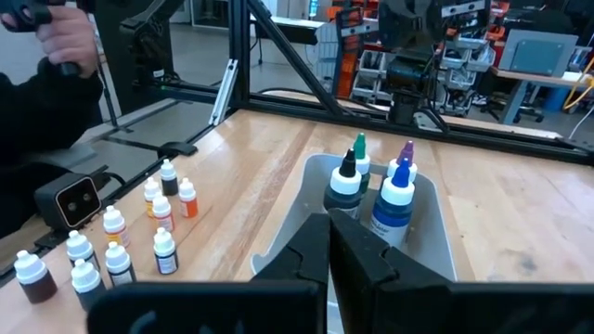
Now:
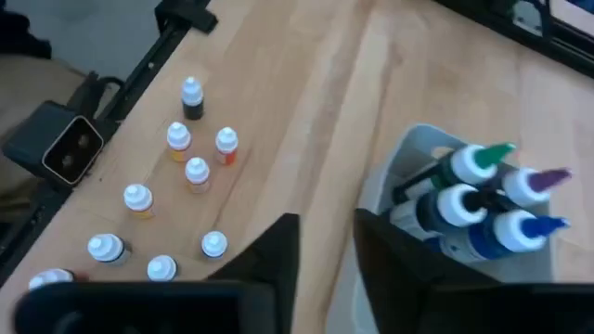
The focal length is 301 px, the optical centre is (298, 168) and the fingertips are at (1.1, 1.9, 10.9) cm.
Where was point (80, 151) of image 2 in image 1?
[82, 203]
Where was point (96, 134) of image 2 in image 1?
[97, 196]
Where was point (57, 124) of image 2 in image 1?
[72, 179]
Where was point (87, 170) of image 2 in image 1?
[84, 223]
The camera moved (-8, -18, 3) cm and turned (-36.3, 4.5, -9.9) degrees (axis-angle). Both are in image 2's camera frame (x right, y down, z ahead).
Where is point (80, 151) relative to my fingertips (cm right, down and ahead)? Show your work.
Same point in image 1: (82, 203)
Lens distortion: small
With the camera's turn undone = (82, 203) rotated by (36.3, -4.5, 9.9) degrees = (10, -64)
Disparity in y = -64 - 151 = -215 px
Pixels from centre = -64 - 168 = -232 px
Depth = (focal length · move down - pixels from centre · move ahead) / disparity = (301 · (-18) - (-232) · 3) / (-215) = (-5418 - (-696)) / (-215) = -4722 / (-215) = 22.0 cm
Right of the camera ≈ -16.1 cm
Down from the camera ≈ -1.2 cm
From the fingertips = (right, down, depth) - fingertips = (-16.1, -1.2, 22.0) - (1.1, 1.9, 10.9) = (-17.2, -3.1, 11.1) cm
Would closing now pinch that exact spot? no
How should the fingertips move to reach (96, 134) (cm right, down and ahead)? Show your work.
Same point in image 1: (97, 196)
Lens distortion: small
With the camera's turn undone = (97, 196) rotated by (36.3, -4.5, 9.9) degrees = (28, -70)
Disparity in y = -70 - 134 = -204 px
Pixels from centre = -70 - 168 = -238 px
Depth = (focal length · move down - pixels from centre · move ahead) / disparity = (301 · (-18) - (-238) · 3) / (-204) = (-5418 - (-714)) / (-204) = -4704 / (-204) = 23.1 cm
Right of the camera = (x - centre x) · depth / focal length = (96 - 298) · 23.1 / 301 = -15.5 cm
Down from the camera = (y - centre y) · depth / focal length = (134 - 168) · 23.1 / 301 = -2.6 cm
From the fingertips = (right, down, depth) - fingertips = (-15.5, -2.6, 23.1) - (1.1, 1.9, 10.9) = (-16.6, -4.5, 12.2) cm
Would closing now pinch that exact spot? no
